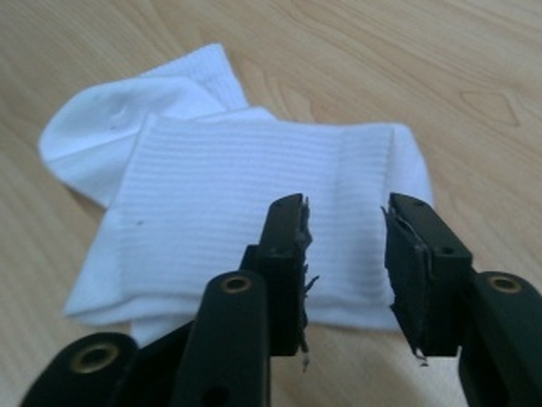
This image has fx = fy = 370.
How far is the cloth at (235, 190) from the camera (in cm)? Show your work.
True span ≈ 14.8 cm
Opposite edges: (93, 198), (428, 180)
Apparent span = √((428 − 93)² + (198 − 180)²) = 335 px
Depth = focal length × true span ÷ apparent span = 370 × 14.8 ÷ 335 = 16.3 cm
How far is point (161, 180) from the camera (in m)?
0.148
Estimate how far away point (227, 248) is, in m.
0.137
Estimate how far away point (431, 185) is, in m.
0.160
